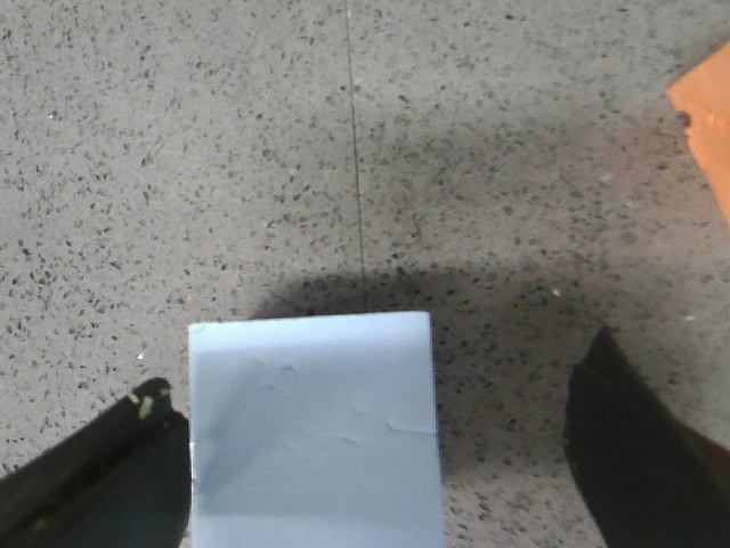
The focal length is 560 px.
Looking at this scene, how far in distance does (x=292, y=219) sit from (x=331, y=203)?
0.015m

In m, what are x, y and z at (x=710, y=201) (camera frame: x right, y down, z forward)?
(0.123, -0.021, 0.200)

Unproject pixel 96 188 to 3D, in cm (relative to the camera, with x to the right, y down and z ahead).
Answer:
(-9.5, -2.6, 20.2)

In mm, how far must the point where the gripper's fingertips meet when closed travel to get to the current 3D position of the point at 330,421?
24

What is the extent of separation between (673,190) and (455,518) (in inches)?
5.39

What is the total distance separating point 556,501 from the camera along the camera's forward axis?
188mm

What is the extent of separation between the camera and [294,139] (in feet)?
0.671

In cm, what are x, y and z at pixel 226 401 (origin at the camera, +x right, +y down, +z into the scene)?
(-3.3, 3.4, 13.7)

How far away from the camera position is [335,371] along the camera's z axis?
139 mm

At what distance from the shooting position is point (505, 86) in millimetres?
206

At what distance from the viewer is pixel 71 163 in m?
0.203

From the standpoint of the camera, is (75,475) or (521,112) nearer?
(75,475)

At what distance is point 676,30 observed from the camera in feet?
0.683

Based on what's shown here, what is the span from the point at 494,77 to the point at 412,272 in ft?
0.256

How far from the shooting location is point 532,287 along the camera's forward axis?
7.76 inches

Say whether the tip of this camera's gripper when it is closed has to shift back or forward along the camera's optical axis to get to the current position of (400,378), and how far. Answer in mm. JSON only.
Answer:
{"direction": "forward", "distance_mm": 22}

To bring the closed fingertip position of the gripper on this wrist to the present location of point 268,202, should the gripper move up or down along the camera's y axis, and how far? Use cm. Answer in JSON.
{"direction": "up", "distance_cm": 5.3}

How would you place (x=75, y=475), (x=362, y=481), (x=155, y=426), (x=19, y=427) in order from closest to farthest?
1. (x=75, y=475)
2. (x=155, y=426)
3. (x=362, y=481)
4. (x=19, y=427)

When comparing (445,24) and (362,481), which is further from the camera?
(445,24)

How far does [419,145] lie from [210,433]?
0.399ft

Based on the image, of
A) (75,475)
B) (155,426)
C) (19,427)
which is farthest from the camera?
(19,427)

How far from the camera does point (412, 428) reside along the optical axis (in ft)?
0.449

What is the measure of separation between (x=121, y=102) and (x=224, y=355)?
0.389ft

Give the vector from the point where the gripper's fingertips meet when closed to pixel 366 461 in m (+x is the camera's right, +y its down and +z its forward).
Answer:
(-0.002, 0.016, 0.019)

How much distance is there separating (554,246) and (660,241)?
37 mm

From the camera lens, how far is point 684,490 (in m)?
0.076
